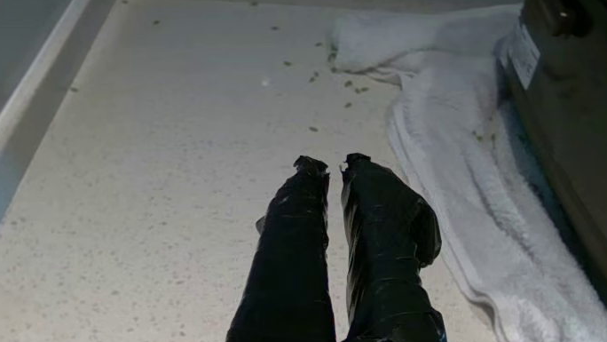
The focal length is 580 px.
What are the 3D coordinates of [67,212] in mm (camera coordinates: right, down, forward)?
(-161, 29, 381)

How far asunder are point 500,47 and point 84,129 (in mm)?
345

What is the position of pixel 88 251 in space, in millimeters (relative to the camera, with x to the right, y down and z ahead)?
(-139, 52, 359)

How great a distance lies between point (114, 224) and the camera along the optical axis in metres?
0.38

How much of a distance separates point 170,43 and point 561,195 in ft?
1.13

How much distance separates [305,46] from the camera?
1.720 ft

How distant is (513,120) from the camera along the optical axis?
455 mm

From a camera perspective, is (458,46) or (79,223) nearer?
(79,223)

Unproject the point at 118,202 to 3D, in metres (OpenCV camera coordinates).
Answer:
(-0.128, 0.023, 0.388)

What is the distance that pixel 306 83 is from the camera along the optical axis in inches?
19.20

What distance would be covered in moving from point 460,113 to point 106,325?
0.30 m

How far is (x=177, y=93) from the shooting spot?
0.47 meters

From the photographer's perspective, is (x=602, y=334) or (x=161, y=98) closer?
(x=602, y=334)

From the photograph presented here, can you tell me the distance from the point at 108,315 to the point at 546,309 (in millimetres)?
255

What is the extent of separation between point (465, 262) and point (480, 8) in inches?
11.63

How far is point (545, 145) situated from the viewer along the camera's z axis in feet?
1.28

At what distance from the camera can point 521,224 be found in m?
0.38

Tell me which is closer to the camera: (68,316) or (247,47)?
(68,316)

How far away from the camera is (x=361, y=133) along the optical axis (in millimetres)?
447

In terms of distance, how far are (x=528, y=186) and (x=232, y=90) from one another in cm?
23.6

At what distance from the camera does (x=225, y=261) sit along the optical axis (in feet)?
1.17
